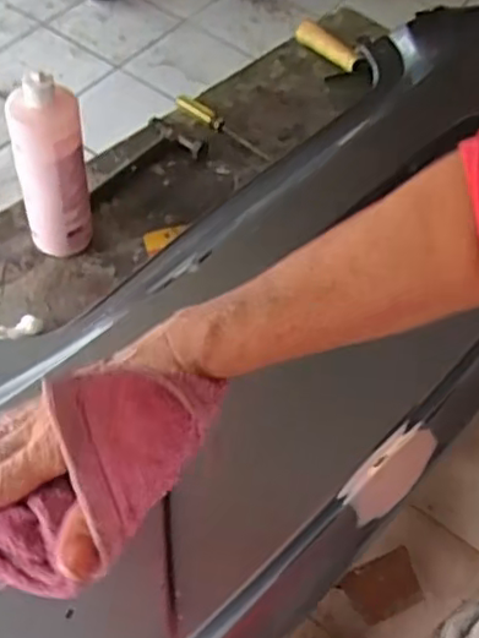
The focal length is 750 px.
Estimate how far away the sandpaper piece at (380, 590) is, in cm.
135.0
